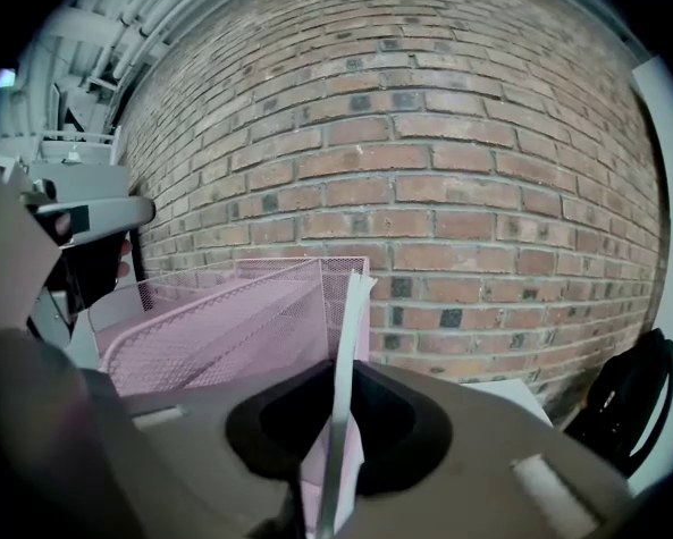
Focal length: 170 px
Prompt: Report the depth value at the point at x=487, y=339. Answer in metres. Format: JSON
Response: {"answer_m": 0.266}

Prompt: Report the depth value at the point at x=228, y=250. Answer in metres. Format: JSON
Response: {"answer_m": 0.390}

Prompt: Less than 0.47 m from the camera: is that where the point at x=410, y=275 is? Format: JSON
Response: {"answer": true}

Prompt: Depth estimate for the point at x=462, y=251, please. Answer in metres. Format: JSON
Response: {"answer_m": 0.257}

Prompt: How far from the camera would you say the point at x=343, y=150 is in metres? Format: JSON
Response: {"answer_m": 0.275}

